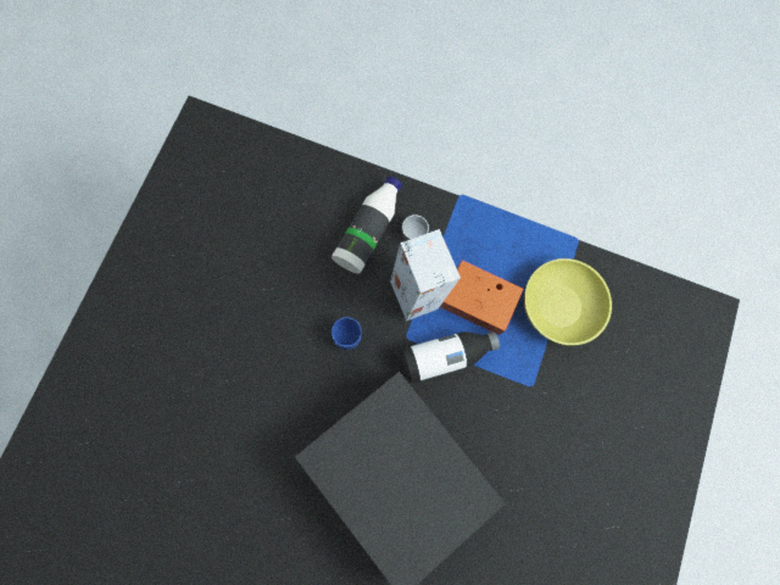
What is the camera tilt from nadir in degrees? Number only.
14
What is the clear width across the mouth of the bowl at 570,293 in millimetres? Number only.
139
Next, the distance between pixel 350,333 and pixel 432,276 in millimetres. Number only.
239
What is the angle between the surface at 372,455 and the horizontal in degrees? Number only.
0
